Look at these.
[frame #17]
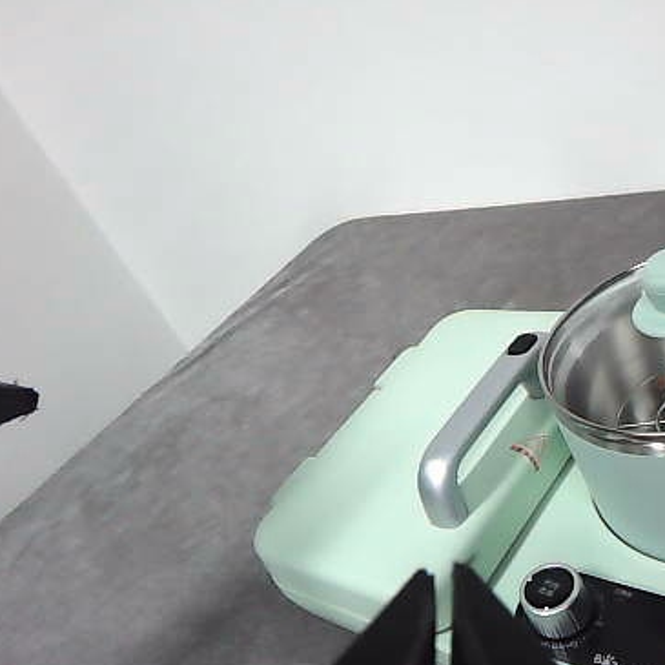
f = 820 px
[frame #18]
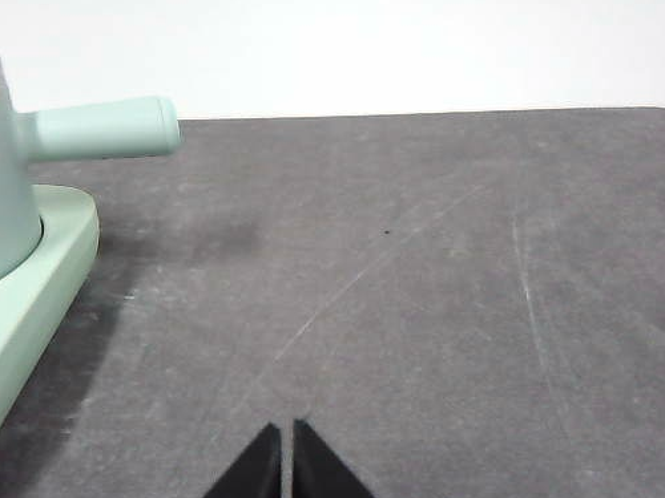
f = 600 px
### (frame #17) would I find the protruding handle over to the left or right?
right

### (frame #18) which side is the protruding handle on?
left

